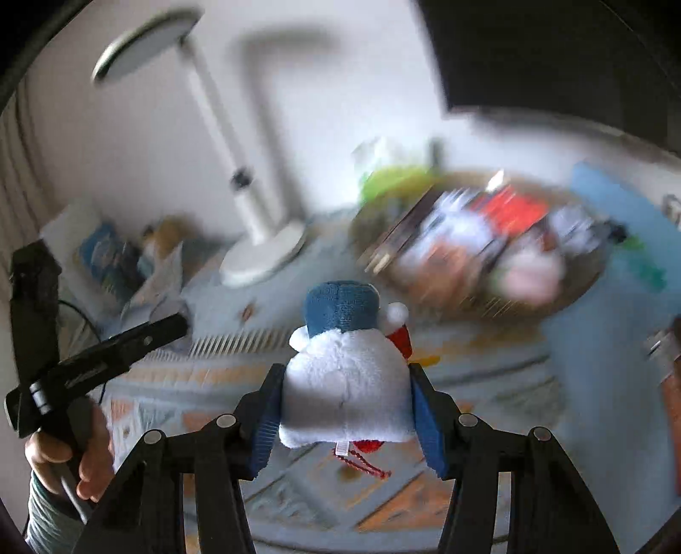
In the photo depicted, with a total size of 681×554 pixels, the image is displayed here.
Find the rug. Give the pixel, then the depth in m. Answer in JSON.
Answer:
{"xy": [204, 375], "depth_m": 0.273}

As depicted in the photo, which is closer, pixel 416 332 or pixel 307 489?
pixel 307 489

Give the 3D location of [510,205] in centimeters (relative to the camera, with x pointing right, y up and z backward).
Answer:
(15.3, 8.6, -19.2)

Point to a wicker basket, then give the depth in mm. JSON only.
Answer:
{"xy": [481, 252], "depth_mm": 200}

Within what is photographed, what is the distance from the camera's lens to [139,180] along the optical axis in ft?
1.362

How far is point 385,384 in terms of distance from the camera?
3.84 inches

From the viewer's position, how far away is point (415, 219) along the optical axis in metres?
0.272

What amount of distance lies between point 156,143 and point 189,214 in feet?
0.614

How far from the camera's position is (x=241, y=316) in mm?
334

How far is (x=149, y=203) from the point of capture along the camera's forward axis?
45.8 centimetres

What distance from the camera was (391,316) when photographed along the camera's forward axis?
5.27 inches

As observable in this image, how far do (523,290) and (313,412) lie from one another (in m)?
0.187

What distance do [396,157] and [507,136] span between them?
23.4cm

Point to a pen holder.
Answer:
(111,256)

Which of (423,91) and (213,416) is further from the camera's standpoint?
(423,91)

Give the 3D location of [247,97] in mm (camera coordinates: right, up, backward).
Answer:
(-166, 350, -332)

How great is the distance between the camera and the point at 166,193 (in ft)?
1.463

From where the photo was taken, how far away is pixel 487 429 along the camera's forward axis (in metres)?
0.068

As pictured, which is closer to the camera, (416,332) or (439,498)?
(439,498)

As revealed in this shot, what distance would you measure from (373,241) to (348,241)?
0.431ft
